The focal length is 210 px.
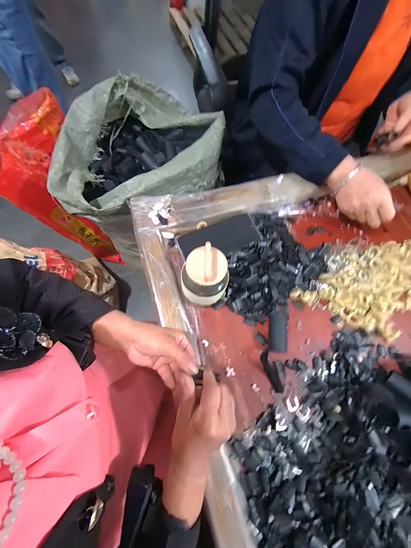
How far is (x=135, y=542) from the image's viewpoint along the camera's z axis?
0.213 metres

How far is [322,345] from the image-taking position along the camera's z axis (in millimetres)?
378

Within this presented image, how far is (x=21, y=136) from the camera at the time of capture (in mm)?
654

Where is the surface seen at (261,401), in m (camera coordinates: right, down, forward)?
(0.090, 0.207, 0.342)

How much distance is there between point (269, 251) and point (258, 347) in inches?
7.03

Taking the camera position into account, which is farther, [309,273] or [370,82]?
[370,82]

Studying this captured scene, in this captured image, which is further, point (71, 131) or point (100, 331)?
point (71, 131)

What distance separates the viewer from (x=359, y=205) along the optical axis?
1.374ft

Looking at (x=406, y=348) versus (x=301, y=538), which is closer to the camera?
(x=301, y=538)

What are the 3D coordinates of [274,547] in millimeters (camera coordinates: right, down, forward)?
(87, 346, 266)

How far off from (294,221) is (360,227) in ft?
0.498

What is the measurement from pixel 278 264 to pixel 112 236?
0.516m

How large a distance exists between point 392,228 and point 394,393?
14.24 inches

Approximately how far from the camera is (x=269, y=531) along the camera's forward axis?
27.3 centimetres

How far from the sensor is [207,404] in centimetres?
24.0

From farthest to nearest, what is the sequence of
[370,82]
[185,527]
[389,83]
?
[389,83] > [370,82] > [185,527]

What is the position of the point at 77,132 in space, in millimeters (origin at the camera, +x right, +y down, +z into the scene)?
(-332, -366, 545)

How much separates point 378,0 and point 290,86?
0.159 meters

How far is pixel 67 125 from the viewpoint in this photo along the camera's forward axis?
530 millimetres

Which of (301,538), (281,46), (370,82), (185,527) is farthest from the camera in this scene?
(370,82)

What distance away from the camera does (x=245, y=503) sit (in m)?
0.284

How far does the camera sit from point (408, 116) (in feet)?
1.504

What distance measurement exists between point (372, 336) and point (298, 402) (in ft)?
0.623
